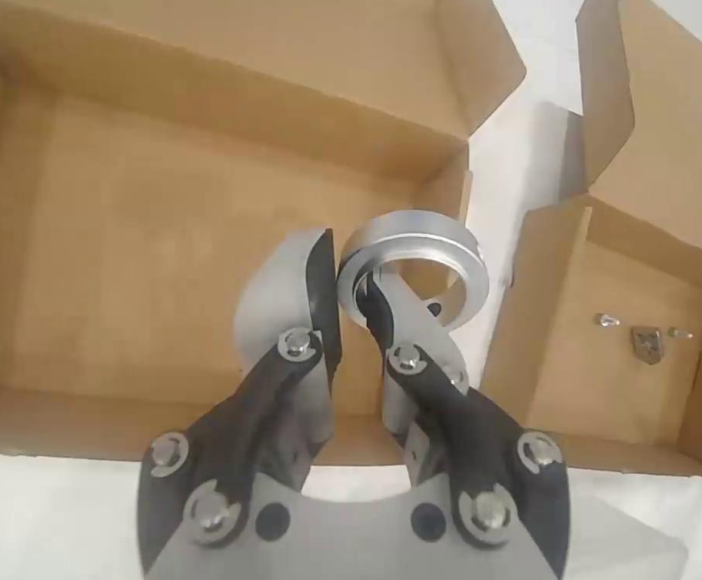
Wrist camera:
Looking at this photo, what's the depth of pixel (38, 574)?
(a) 22.1 inches (b) 10.3 inches
Answer:
(b)
what is distance of the box at (108, 231) to the camera
(a) 9.9 inches (b) 16.1 inches
Answer:
(a)
Estimate how far from the lens pixel (650, 416) is.
(a) 8.9 inches (b) 16.4 inches
Answer:
(b)
Quick check: how far is pixel (689, 538) from the box at (108, 231)?
(a) 14.5 inches (b) 136.1 inches (c) 64.5 inches (d) 30.6 inches
Answer:
(d)
6 inches: is pixel (191, 471) farther than that from the camera?
(a) No (b) Yes
Answer:
(a)
Which is at a greater distance from the camera, pixel (689, 538) or pixel (215, 418)?
(a) pixel (215, 418) (b) pixel (689, 538)
Answer:
(b)
